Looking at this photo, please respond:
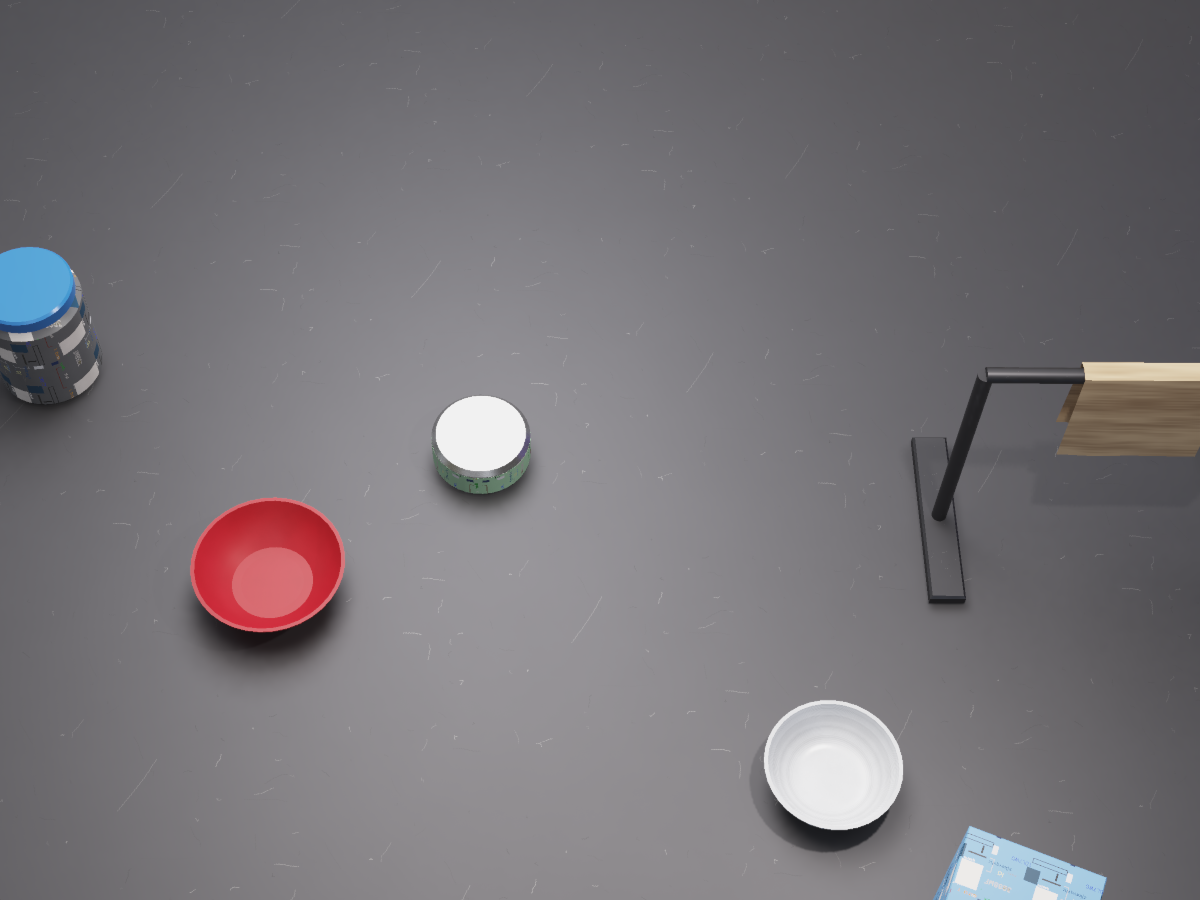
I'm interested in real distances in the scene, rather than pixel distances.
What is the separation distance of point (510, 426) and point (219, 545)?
0.868 ft

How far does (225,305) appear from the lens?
1766 mm

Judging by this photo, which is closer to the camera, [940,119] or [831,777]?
[831,777]

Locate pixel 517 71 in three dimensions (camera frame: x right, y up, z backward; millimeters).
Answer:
(-82, 378, -1930)

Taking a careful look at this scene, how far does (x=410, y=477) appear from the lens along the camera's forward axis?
1.672 meters

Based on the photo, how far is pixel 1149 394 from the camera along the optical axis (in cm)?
148.1

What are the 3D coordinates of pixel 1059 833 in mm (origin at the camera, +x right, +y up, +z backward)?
(359, -299, -1511)

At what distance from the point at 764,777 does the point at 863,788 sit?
0.256 feet

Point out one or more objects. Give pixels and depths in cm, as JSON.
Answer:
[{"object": "bowl", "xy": [267, 564], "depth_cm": 161.8}]

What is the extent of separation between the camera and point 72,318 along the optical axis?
5.354 feet

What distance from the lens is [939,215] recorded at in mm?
1843

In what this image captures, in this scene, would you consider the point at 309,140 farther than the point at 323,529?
Yes

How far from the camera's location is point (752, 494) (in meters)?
1.671

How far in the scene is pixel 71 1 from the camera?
1967 mm

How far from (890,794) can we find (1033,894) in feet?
0.662

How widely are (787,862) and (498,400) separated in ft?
1.530

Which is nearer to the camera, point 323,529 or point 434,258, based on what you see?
point 323,529

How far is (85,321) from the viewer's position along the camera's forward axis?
65.33 inches
